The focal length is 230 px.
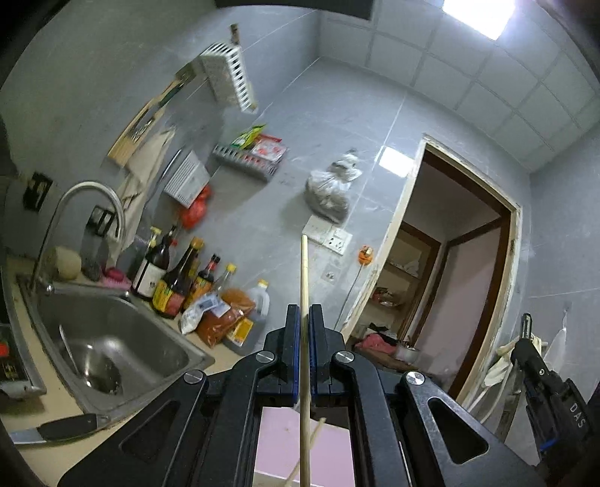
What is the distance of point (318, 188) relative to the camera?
2.541ft

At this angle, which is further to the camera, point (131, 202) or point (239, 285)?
point (239, 285)

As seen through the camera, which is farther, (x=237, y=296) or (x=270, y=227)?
(x=270, y=227)

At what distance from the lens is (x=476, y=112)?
85.6cm

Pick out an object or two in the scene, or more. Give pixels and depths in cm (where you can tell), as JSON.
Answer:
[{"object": "knife", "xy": [56, 427]}, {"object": "tap", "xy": [93, 185]}, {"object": "long wooden chopstick", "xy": [305, 285], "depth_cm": 14.4}, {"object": "steel sink", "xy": [105, 345]}]

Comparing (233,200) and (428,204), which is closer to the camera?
(233,200)

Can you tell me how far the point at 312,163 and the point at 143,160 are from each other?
2.109 ft

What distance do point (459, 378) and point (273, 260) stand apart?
3.466 feet

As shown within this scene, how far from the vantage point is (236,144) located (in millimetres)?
800

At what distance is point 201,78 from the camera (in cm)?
51.7

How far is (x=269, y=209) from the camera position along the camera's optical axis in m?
0.860

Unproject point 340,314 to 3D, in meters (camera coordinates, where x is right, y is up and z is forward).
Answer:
(0.138, -0.220, 0.787)

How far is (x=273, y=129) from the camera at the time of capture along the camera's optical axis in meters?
0.938

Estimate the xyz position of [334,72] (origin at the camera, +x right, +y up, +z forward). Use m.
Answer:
(0.192, 1.051, 1.026)

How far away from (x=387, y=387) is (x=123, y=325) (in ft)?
2.283

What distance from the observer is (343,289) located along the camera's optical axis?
0.802 m

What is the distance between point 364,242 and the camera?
83.4 centimetres

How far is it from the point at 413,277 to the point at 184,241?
79.81 inches
